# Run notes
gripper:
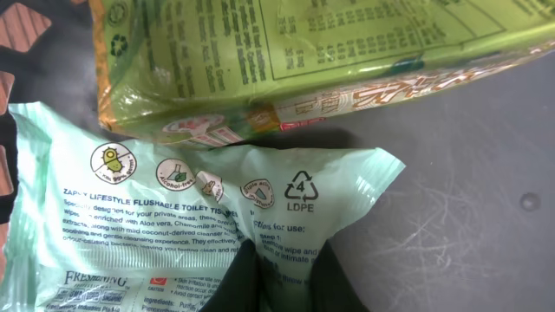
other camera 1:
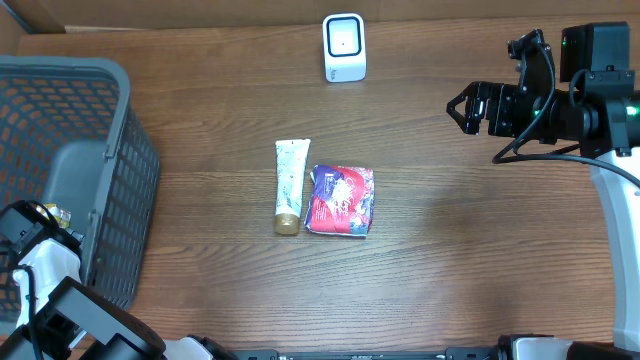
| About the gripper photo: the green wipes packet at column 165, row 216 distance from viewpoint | 107 mm |
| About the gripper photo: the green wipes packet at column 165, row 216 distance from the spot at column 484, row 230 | 119 mm |
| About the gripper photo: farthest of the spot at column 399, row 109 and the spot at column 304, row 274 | the spot at column 399, row 109 |
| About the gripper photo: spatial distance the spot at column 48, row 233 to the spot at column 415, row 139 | 149 mm |
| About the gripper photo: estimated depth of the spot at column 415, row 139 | 104 mm |
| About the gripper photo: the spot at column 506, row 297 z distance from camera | 102 mm |
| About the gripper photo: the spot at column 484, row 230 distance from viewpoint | 102 mm |
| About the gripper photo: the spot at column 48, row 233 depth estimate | 112 mm |
